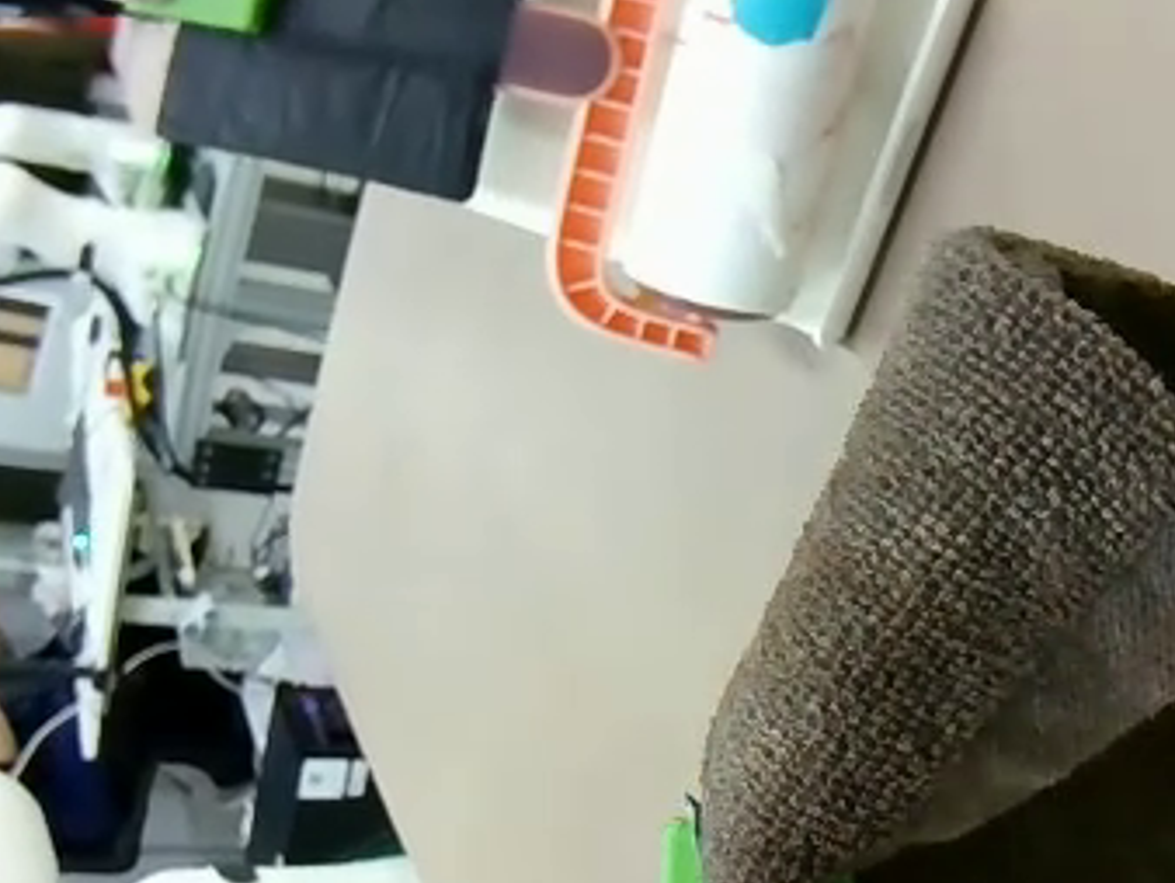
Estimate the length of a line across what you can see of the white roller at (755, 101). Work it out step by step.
Real span ≈ 4.6 cm
Edge pixels: (660, 76), (838, 124)
Span in pixels = sqrt((838 - 660)^2 + (124 - 76)^2) = 184 px
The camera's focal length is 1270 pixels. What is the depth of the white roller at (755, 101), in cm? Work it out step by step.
Distance from the camera = focal length * real span / span in pixels = 1270 * 4.6 / 184 = 31.8 cm
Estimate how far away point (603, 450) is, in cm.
44.9
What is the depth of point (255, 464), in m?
2.018
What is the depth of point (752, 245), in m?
0.309
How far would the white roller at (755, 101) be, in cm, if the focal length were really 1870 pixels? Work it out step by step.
Distance from the camera = focal length * real span / span in pixels = 1870 * 4.6 / 184 = 46.8 cm
